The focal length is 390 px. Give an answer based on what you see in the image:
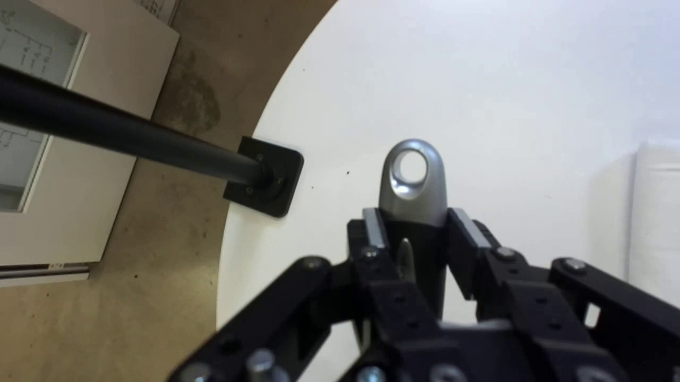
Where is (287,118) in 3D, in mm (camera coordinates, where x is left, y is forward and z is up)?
(59, 444, 84)

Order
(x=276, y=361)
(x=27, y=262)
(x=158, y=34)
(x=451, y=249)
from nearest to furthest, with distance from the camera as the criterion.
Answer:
(x=276, y=361), (x=451, y=249), (x=27, y=262), (x=158, y=34)

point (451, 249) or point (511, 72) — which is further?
point (511, 72)

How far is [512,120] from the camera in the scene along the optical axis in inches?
14.28

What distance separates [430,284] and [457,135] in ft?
0.820

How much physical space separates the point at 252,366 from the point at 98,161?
1.474 metres

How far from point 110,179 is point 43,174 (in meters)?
0.210

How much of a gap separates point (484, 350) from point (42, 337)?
1947 mm

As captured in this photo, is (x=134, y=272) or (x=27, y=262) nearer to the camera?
(x=27, y=262)

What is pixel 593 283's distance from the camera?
11.2 centimetres

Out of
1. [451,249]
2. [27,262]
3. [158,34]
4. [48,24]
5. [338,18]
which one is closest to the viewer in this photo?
[451,249]

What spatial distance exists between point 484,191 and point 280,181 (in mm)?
207

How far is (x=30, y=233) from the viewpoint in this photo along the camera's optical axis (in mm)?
1198

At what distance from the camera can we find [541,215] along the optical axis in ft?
1.127

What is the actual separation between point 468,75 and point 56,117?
1.109 ft

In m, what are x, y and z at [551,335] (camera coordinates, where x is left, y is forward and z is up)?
(-0.046, 0.085, -0.031)

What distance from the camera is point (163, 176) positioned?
56.46 inches

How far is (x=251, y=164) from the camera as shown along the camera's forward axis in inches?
15.51

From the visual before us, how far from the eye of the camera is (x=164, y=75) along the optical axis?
145.8cm

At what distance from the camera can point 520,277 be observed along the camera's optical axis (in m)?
0.114

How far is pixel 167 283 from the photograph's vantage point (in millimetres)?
1364

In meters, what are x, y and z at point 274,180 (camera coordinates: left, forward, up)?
(0.069, 0.423, 0.012)

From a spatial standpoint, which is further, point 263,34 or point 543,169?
point 263,34
